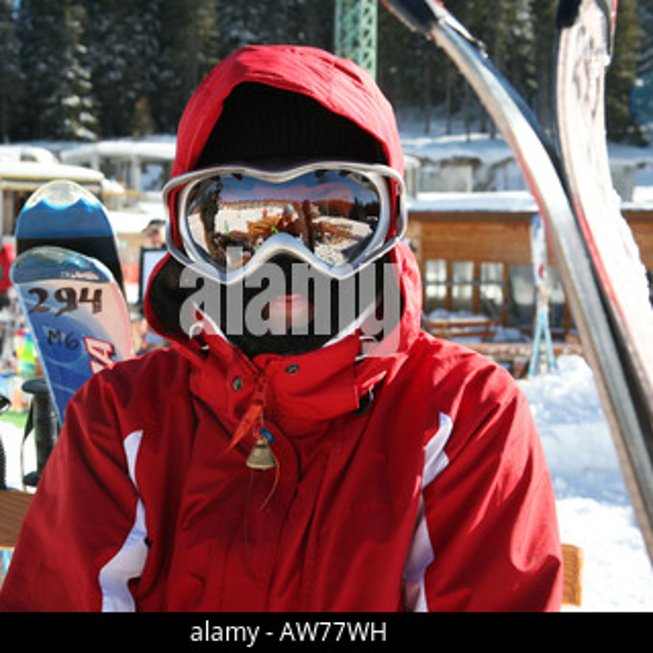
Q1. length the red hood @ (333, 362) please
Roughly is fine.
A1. 30 centimeters

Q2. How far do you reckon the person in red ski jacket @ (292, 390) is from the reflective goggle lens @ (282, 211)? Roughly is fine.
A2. 16 centimeters

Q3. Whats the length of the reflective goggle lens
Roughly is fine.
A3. 16 centimeters

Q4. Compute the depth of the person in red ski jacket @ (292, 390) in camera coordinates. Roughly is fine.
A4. 95 centimeters

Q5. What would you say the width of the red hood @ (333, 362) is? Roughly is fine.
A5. 19 centimeters

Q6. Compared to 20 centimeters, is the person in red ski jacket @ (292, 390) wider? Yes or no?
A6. yes

